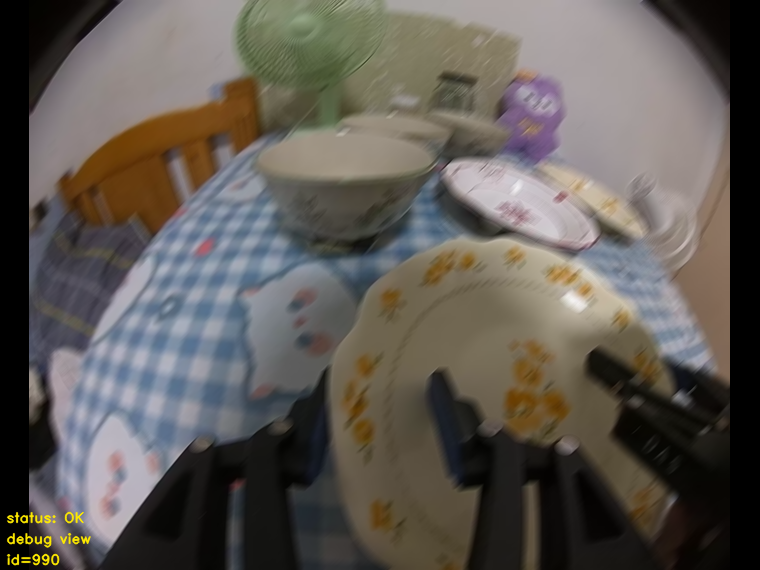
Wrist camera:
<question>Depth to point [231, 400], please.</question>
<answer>~0.122m</answer>
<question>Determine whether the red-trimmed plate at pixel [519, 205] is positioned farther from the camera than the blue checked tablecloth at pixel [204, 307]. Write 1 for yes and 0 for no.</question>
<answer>1</answer>
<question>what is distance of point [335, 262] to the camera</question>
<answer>~0.192m</answer>
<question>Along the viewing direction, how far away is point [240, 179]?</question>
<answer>~0.289m</answer>
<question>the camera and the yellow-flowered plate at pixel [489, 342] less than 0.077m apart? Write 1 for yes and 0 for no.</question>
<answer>0</answer>
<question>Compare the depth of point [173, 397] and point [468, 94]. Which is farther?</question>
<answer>point [468, 94]</answer>
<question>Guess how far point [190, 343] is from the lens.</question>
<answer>~0.141m</answer>
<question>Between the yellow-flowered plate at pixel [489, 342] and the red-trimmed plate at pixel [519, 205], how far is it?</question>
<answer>~0.207m</answer>
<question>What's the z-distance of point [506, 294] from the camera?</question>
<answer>~0.158m</answer>
